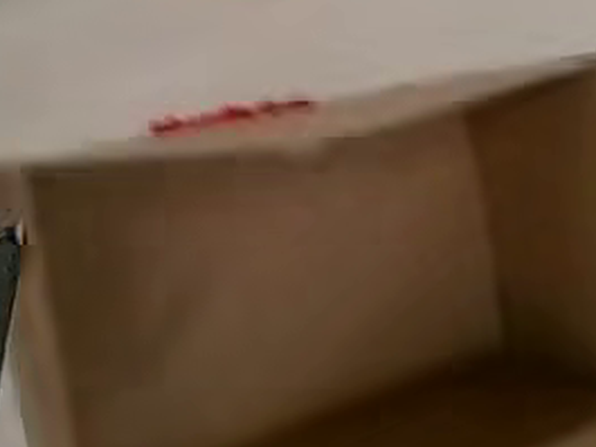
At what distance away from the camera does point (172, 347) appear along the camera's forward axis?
0.21 metres

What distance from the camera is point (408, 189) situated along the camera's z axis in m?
0.25

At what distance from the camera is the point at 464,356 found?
0.805ft

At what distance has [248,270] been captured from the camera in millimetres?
222

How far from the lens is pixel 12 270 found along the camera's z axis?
3.99 inches

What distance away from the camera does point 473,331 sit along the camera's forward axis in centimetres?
24.4

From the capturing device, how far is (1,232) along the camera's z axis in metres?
0.10

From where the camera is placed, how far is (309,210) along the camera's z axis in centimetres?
23.0
